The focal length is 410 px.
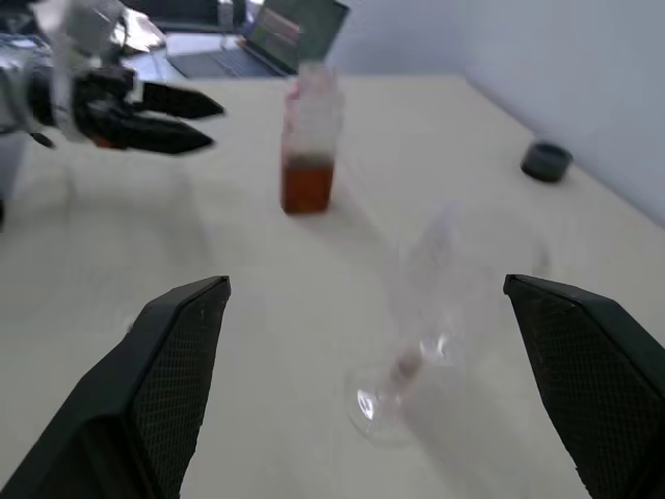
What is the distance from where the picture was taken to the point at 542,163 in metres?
0.593

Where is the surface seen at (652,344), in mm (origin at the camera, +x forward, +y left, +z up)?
(65, -53, -15)

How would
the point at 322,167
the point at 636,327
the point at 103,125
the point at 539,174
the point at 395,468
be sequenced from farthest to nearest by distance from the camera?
the point at 539,174, the point at 322,167, the point at 103,125, the point at 395,468, the point at 636,327

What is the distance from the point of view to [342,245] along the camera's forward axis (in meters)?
0.438

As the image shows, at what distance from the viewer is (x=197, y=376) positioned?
0.079m

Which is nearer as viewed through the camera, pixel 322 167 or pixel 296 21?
pixel 322 167

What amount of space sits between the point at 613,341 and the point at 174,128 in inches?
14.21

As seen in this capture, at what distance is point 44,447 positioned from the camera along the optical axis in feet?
0.170

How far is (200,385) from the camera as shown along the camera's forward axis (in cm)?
8.0

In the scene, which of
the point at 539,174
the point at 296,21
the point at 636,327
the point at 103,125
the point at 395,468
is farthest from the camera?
the point at 296,21

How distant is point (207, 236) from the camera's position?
41.6 cm

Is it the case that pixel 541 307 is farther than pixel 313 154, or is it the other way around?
pixel 313 154

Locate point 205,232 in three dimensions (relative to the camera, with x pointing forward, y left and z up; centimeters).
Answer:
(41.9, 12.5, 1.9)

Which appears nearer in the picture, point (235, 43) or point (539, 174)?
point (539, 174)

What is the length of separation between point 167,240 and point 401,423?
0.273 m

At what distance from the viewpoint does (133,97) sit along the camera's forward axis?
0.375 metres

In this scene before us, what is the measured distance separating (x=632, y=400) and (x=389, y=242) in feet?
1.279

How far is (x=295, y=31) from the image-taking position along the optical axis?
1.047 m

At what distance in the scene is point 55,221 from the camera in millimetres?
396

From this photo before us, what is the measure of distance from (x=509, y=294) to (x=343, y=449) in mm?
228

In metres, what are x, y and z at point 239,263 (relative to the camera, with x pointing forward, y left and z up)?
(0.397, 0.085, -0.013)

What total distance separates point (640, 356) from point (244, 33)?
1249mm

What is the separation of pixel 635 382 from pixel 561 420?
0.022 metres
